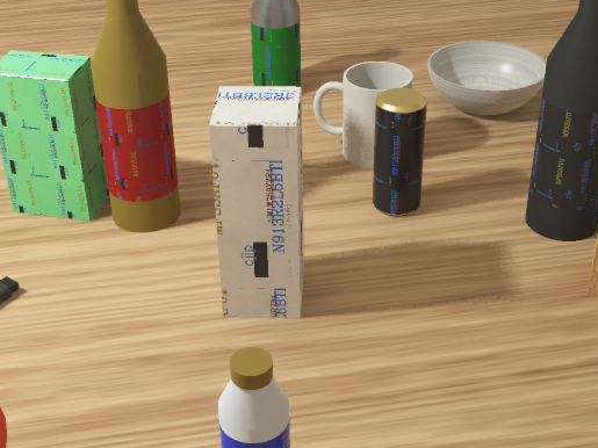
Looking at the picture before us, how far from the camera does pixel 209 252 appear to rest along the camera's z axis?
1.01 metres

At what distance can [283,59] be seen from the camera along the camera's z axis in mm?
1268

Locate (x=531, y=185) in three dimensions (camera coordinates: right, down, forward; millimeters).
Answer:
(244, -41, 1022)

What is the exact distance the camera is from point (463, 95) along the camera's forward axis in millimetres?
1207

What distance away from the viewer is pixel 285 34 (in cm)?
124.9

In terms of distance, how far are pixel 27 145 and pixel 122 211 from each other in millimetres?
124

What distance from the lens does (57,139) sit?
101.0 cm

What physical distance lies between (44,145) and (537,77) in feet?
2.11

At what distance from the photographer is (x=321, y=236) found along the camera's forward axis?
40.65 inches

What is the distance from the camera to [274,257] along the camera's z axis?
34.63 inches

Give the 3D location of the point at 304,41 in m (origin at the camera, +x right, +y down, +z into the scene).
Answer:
(0.009, -0.278, 1.465)

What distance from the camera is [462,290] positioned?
37.47 inches

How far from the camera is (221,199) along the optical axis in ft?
2.78

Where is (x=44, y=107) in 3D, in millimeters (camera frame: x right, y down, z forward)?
(-264, -121, 990)
